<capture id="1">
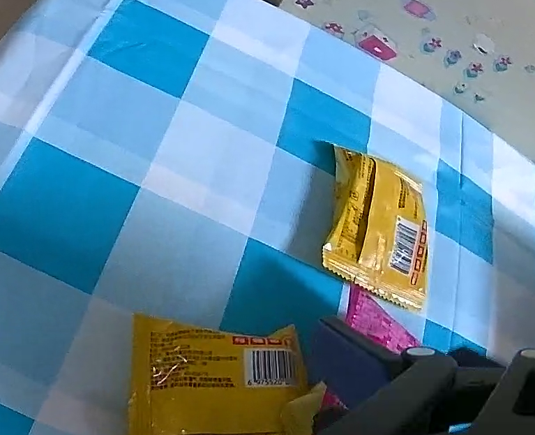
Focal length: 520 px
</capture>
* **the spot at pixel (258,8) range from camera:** 30.9 cm
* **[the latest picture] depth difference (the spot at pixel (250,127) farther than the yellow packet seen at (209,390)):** 8.0 cm
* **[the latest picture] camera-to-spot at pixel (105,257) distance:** 20.7 cm
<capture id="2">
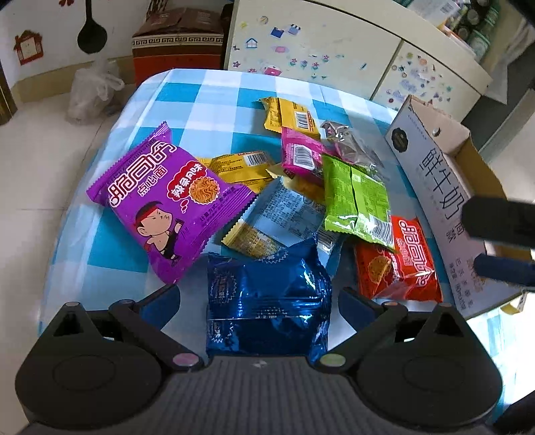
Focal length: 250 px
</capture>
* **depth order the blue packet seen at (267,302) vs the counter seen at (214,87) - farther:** the counter
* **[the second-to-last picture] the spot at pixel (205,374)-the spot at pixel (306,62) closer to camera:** the spot at pixel (205,374)
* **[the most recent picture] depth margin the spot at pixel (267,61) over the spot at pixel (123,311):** 24.2 cm
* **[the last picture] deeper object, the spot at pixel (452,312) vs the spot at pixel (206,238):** the spot at pixel (206,238)
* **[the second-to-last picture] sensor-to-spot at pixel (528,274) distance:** 33.1 cm
